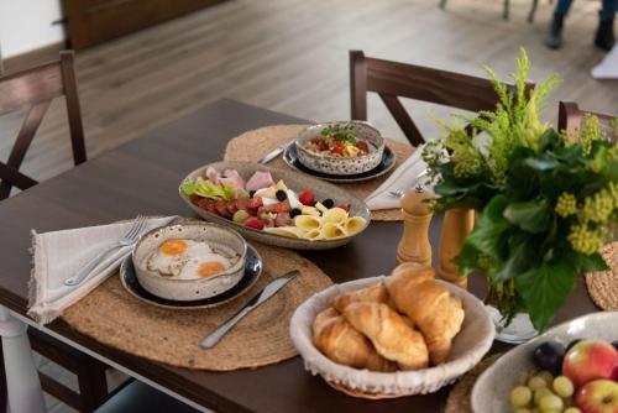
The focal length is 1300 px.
Query: How far does the camera sit from the round woven placemat at [193, 325]?
Result: 1.73 m.
Query: Could a parallel gripper set to 0.03 m close around the baked pastry roll at [428, 309]?
Result: No.
Query: Work out how far the baked pastry roll at [428, 309] is from the folded napkin at [71, 261].
Result: 0.54 m.
